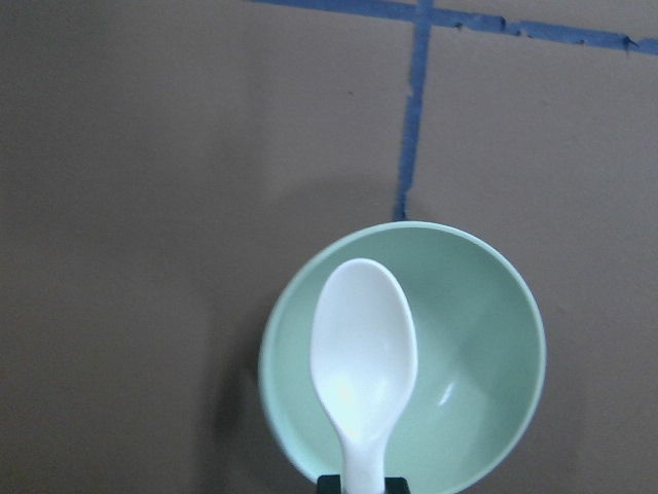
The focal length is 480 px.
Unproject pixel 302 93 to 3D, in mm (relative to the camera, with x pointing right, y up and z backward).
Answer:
(-15, 88, -270)

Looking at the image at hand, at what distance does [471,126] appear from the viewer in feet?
0.922

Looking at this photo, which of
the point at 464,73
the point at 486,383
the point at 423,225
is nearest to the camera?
the point at 423,225

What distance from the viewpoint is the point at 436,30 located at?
276mm

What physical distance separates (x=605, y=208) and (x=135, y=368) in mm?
293

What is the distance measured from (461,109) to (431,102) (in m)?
0.018

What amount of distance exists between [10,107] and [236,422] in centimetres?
21.2

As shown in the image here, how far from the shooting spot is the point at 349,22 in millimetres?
271

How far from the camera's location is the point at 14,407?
0.263 meters

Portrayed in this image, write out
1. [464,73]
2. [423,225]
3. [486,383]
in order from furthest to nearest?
[464,73] → [486,383] → [423,225]

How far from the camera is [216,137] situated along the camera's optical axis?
26.7 centimetres

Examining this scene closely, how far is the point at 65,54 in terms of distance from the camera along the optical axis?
0.257 metres

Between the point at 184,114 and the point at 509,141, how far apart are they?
188mm

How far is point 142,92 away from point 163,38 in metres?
0.032

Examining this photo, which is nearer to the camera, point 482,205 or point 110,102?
point 110,102

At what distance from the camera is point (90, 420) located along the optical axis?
0.267m

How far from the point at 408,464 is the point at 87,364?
182 millimetres

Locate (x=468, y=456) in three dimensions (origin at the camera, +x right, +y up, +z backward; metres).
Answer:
(0.070, -0.104, -0.240)

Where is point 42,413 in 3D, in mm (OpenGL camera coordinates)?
(-159, -91, -264)

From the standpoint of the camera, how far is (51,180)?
0.259 meters

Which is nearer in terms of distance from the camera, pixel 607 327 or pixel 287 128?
pixel 287 128

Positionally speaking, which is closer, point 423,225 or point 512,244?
point 423,225

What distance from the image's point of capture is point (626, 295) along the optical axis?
0.972 ft
